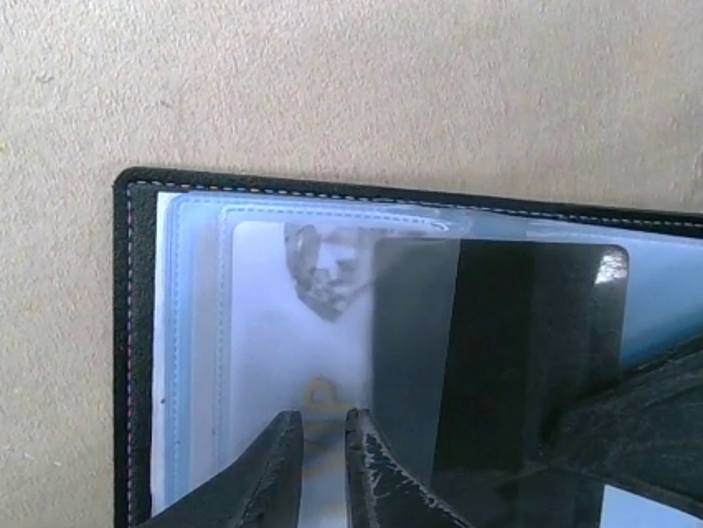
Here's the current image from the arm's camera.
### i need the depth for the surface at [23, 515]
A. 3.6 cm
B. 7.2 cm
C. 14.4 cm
C

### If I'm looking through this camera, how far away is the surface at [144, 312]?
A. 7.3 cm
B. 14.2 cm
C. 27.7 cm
B

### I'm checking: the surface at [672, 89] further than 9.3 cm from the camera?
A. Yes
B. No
A

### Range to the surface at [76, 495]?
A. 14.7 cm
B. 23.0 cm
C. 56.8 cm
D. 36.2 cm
A

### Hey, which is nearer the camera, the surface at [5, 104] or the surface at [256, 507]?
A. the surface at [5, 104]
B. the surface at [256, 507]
B

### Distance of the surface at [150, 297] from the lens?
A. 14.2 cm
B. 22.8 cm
A

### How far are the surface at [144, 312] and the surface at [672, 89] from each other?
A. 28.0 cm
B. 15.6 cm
B

